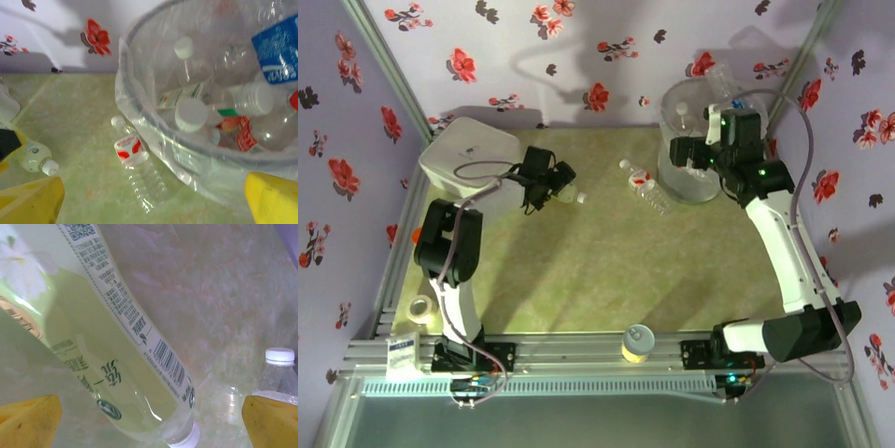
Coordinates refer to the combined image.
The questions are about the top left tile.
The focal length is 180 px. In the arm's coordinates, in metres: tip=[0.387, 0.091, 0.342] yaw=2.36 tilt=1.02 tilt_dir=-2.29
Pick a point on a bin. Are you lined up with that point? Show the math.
Bin: pixel (205, 156)
Spot straight below the gripper: (171, 219)
Offset right in the image ≈ 0.037 m
Offset up in the image ≈ 0.030 m
Image right, in the arm's axes = (cos(yaw), sin(yaw)) = (cos(2.36), sin(2.36)) = (-0.710, 0.704)
Image up, in the arm's axes = (-sin(yaw), cos(yaw)) = (-0.704, -0.710)
Move = offset right · image right + offset up · image up = 0.037 · (-0.710, 0.704) + 0.030 · (-0.704, -0.710) = (-0.047, 0.005) m
Goal = tip + move = (0.387, 0.091) + (-0.047, 0.005) = (0.340, 0.096) m
Length of the move = √((-0.047)² + 0.005²) = 0.047 m
Lined up (within 0.02 m)? 0.047 ≥ 0.02, so no
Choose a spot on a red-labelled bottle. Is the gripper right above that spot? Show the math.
Red-labelled bottle: pixel (135, 161)
Spot straight below the gripper: (171, 219)
Offset right in the image ≈ -0.066 m
Offset up in the image ≈ 0.105 m
Image right, in the arm's axes = (cos(yaw), sin(yaw)) = (cos(2.36), sin(2.36)) = (-0.710, 0.704)
Image up, in the arm's axes = (-sin(yaw), cos(yaw)) = (-0.704, -0.710)
Move = offset right · image right + offset up · image up = -0.066 · (-0.710, 0.704) + 0.105 · (-0.704, -0.710) = (-0.027, -0.121) m
Goal = tip + move = (0.387, 0.091) + (-0.027, -0.121) = (0.360, -0.030) m
Length of the move = √((-0.027)² + (-0.121)²) = 0.124 m
Lined up (within 0.02 m)? 0.124 ≥ 0.02, so no
